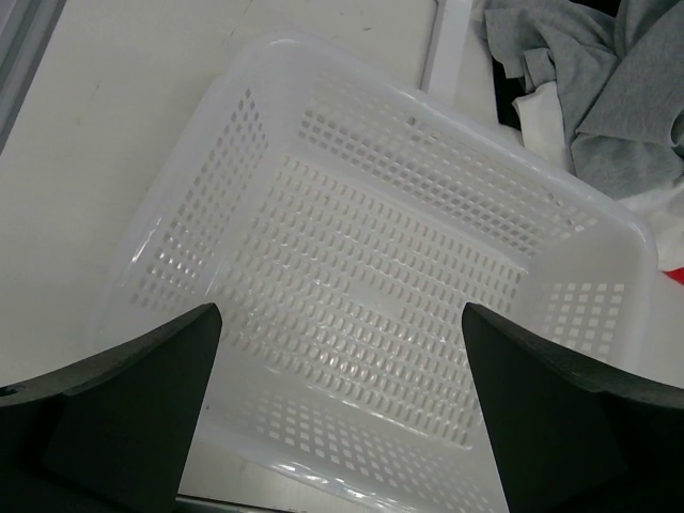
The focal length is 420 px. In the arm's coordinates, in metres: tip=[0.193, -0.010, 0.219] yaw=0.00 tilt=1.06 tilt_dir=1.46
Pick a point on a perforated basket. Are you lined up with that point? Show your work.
Perforated basket: at (214, 203)
Spot straight below the gripper: (296, 322)
Offset right in the image ≈ -0.065 m
Offset up in the image ≈ 0.084 m
Image right, in the arm's axes = (cos(yaw), sin(yaw)) = (cos(0.00), sin(0.00)) = (1.000, 0.000)
Image up, in the arm's axes = (-sin(yaw), cos(yaw)) = (0.000, 1.000)
Move = offset right × image right + offset up × image up = -0.065 × (1.000, 0.000) + 0.084 × (0.000, 1.000) = (-0.065, 0.084) m
New position = tip + move = (0.193, -0.010) + (-0.065, 0.084) = (0.128, 0.074) m
Distance to move = √((-0.065)² + 0.084²) = 0.106 m
Lined up (within 0.02 m)? 0.106 ≥ 0.02, so no
